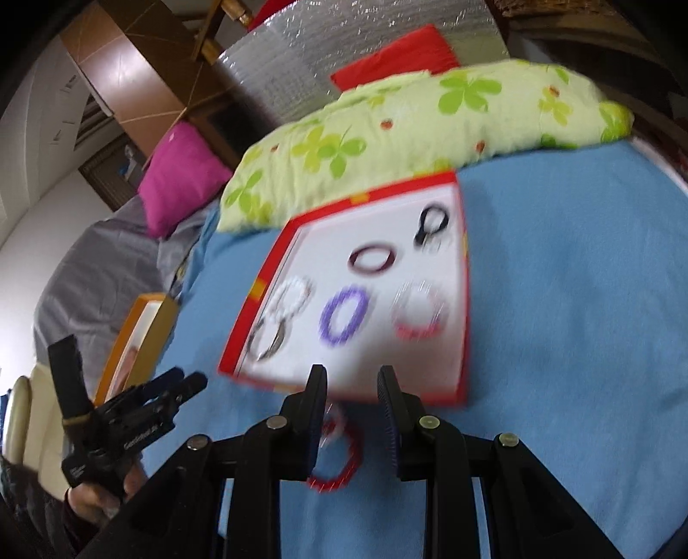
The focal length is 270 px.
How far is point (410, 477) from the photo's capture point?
66 mm

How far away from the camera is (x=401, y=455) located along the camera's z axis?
0.068 m

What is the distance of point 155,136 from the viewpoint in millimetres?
713

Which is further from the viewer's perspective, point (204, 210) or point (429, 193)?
point (204, 210)

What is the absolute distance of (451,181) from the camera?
28.3 centimetres

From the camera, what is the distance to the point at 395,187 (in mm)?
316

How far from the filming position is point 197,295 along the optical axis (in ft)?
1.764

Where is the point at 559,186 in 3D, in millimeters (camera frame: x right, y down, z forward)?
(247, -136, 214)

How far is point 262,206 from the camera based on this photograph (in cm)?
44.9

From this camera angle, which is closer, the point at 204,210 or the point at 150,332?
the point at 150,332

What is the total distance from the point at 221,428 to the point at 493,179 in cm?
45.1

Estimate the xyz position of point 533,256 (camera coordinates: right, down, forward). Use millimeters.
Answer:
(165, -42, 192)

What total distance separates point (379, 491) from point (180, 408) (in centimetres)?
33.3

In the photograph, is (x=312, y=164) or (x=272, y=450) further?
(x=312, y=164)

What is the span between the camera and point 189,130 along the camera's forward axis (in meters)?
0.664

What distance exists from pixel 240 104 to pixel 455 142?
971 mm

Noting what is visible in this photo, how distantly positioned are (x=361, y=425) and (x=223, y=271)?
471 millimetres
